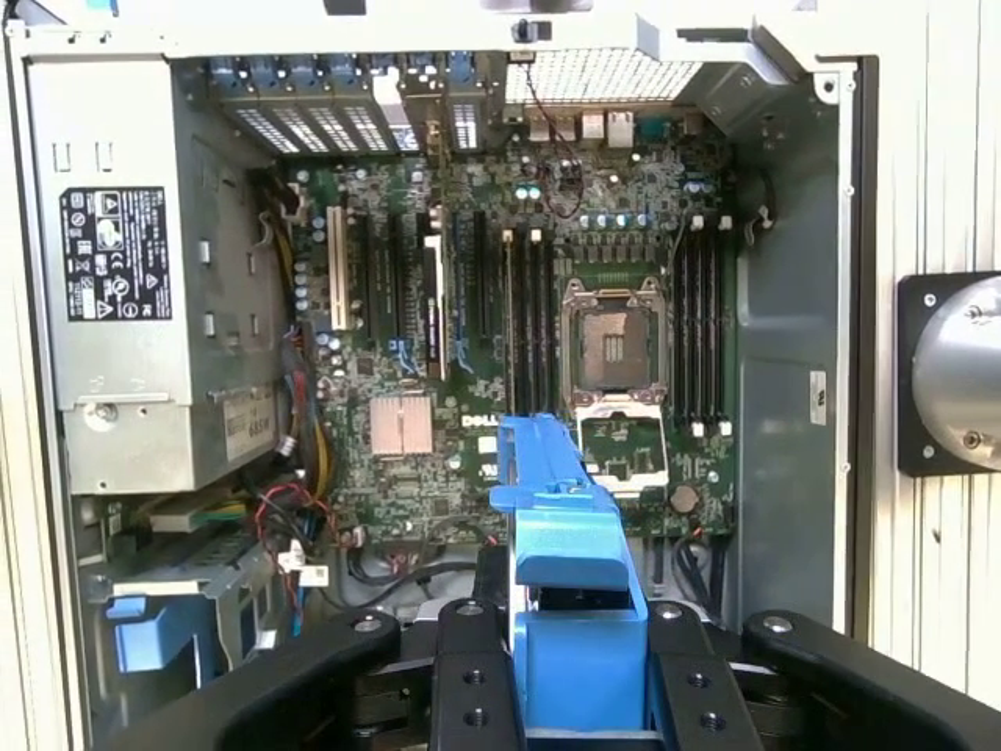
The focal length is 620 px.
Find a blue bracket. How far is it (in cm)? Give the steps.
Location: (579, 657)
Edge pixels: (516, 581), (633, 565)
Apparent span = √((633 − 516)² + (581 − 565)²) = 118 px
Actual span ≈ 2.0 cm
Distance = focal length × actual span ÷ apparent span = 620 × 2.0 ÷ 118 = 10.5 cm
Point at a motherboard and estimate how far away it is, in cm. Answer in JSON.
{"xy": [529, 277], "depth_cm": 45.2}
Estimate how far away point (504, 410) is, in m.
0.462
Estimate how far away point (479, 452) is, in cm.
46.6
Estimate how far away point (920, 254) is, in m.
0.491
